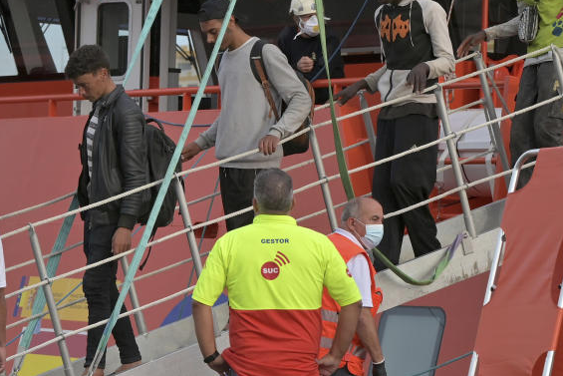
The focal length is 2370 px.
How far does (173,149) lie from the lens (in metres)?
13.1

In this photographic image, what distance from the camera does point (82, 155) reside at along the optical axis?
42.5 ft

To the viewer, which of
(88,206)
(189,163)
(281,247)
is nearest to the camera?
(281,247)

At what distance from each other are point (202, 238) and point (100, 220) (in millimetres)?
4210

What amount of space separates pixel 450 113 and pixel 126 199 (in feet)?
10.9

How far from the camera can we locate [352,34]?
1952 centimetres

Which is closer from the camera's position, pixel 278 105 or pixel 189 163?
pixel 278 105

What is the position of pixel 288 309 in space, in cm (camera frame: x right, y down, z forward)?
(3, 52, 1011)

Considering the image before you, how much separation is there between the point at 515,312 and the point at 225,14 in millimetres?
2383

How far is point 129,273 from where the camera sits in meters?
11.3

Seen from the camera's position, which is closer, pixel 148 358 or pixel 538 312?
pixel 538 312

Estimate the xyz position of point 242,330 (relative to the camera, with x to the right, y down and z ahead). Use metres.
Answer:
(-0.17, 0.61, 10.21)

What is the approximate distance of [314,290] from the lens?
33.3 ft

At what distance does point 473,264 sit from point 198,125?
18.6ft

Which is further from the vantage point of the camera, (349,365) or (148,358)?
(148,358)

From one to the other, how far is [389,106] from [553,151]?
6.27 feet

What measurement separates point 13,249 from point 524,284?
908cm

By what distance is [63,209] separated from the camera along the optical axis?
19.5m

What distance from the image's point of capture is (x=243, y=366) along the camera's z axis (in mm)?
10153

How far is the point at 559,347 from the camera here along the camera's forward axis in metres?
11.1

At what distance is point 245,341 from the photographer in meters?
10.2

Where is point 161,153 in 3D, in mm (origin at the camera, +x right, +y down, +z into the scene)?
(-653, -190, 12906)

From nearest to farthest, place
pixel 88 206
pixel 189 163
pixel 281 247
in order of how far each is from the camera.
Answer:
pixel 281 247, pixel 88 206, pixel 189 163
